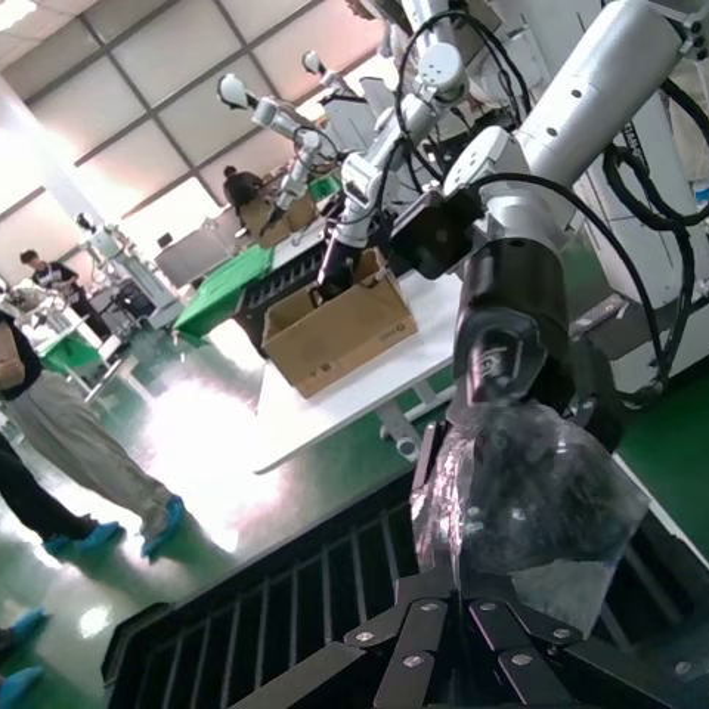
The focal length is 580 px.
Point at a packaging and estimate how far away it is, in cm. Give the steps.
Position in the image: (315, 346)
Edges: (273, 361), (397, 287)
Apparent span = sqrt((397 - 273)^2 + (361 - 287)^2) = 144 px
Physical span ≈ 31.1 cm
Distance from the camera = focal length * physical span / apparent span = 580 * 31.1 / 144 = 125.3 cm
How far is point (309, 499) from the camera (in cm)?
237.2
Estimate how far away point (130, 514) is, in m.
3.12
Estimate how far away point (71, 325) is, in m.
6.20
